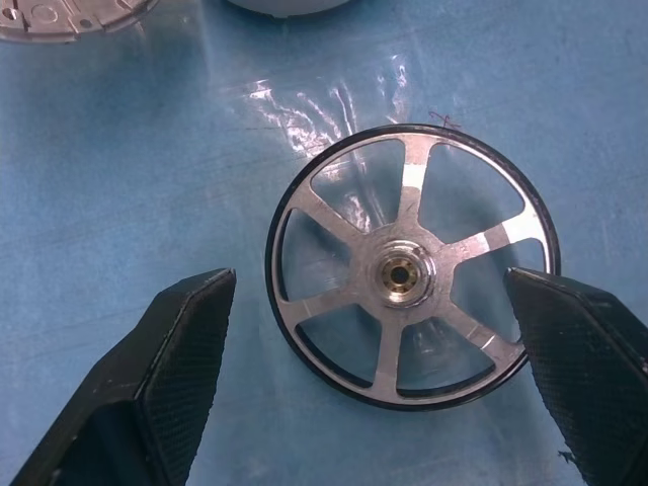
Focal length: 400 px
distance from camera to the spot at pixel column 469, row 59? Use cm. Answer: 14.1 cm.
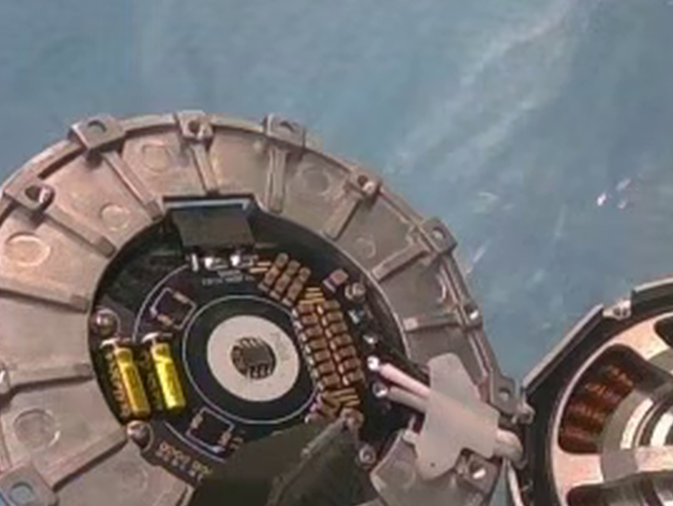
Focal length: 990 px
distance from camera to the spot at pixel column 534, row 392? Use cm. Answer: 18.2 cm.
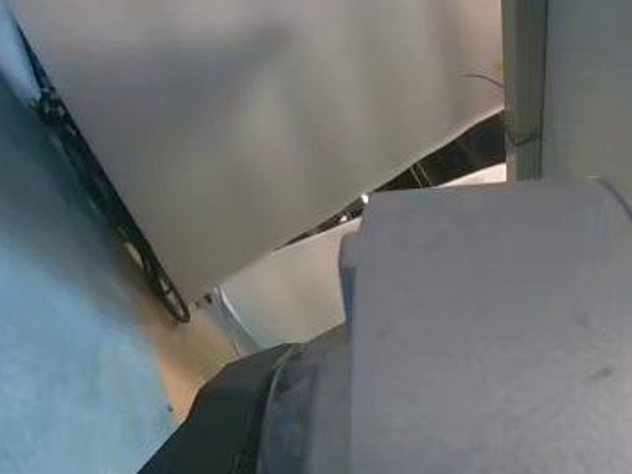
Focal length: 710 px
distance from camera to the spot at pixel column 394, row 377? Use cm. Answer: 6.4 cm.
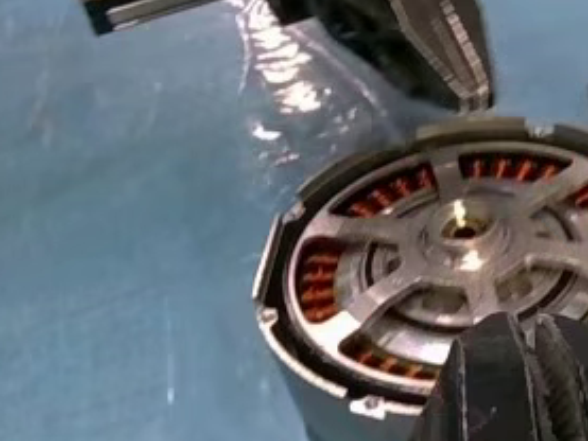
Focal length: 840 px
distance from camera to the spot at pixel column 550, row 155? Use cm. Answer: 20.1 cm.
